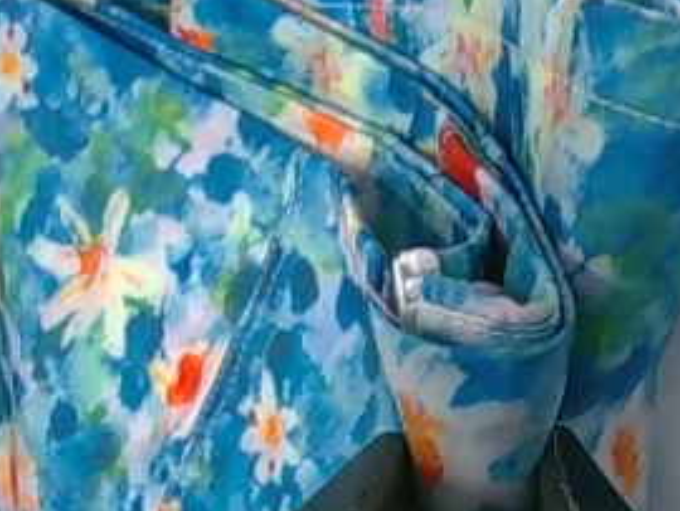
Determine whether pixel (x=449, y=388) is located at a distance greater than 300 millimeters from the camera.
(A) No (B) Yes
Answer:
A
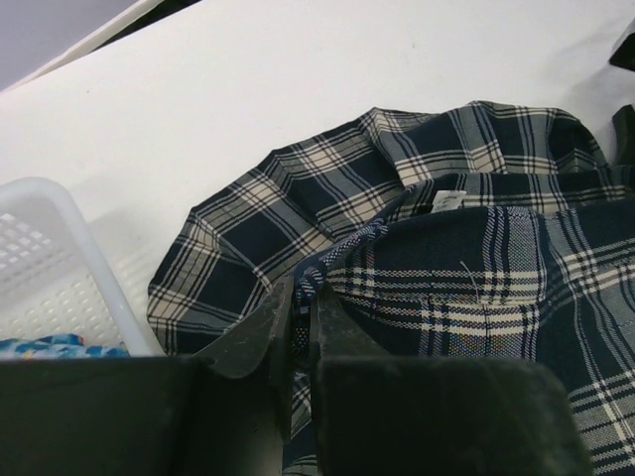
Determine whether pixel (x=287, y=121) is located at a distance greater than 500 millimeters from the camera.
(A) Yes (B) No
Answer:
B
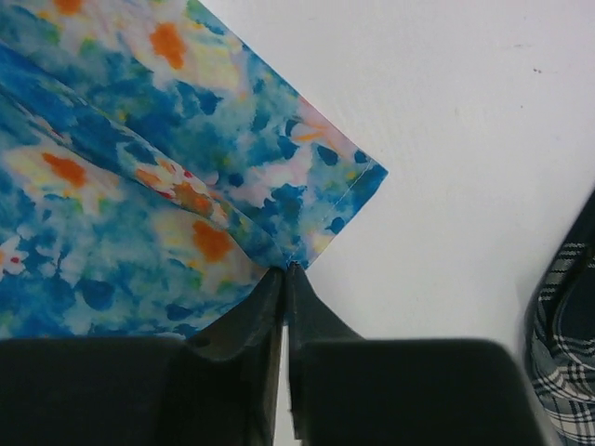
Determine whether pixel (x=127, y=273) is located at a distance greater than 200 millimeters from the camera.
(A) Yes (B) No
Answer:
B
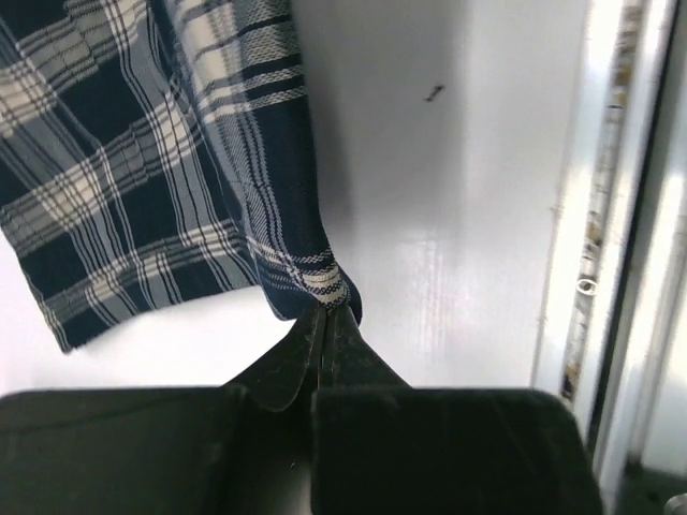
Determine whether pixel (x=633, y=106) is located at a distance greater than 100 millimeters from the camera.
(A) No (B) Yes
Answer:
B
